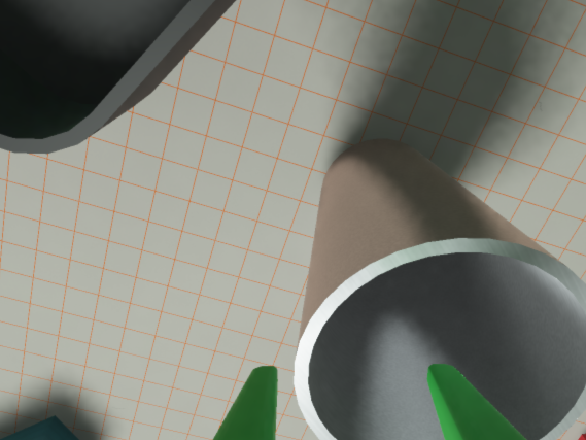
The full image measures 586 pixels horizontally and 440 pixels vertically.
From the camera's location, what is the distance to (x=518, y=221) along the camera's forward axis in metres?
0.205

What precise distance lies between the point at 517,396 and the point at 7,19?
0.199 metres

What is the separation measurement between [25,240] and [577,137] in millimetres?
230

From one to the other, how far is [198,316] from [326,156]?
0.096 m

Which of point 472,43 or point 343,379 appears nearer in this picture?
point 343,379

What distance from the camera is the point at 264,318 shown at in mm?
228

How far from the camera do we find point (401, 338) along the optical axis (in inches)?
6.18

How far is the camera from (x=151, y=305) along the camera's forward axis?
22.5 centimetres

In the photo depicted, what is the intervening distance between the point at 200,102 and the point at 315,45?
0.048m

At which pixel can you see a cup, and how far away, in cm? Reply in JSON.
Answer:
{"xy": [433, 314], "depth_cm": 16.2}

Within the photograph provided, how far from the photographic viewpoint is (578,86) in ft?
0.598

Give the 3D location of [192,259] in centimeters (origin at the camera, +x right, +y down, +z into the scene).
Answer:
(-4.4, 1.7, 21.5)

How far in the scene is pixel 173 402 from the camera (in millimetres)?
250

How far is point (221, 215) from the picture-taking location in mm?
206

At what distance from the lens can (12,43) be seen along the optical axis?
6.93 inches

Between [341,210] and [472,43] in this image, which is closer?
[341,210]

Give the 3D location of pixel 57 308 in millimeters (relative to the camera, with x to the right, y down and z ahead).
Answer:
(-108, 41, 227)
